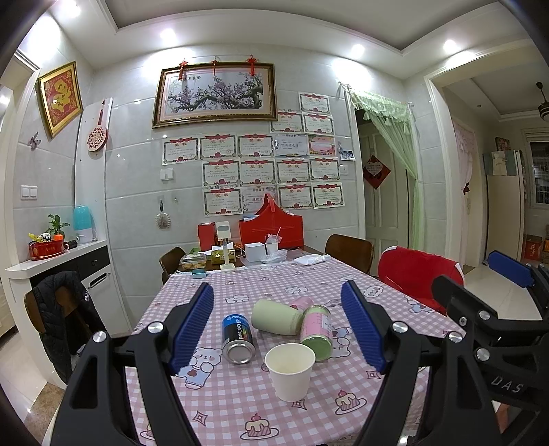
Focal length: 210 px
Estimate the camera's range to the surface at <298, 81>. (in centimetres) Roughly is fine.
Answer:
150cm
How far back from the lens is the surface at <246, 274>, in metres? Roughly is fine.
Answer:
0.93m
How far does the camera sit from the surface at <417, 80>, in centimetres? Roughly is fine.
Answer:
159cm
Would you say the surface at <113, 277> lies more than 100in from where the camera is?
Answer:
No
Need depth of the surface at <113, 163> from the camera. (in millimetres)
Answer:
1218mm
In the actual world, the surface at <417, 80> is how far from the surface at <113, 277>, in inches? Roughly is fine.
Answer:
143in
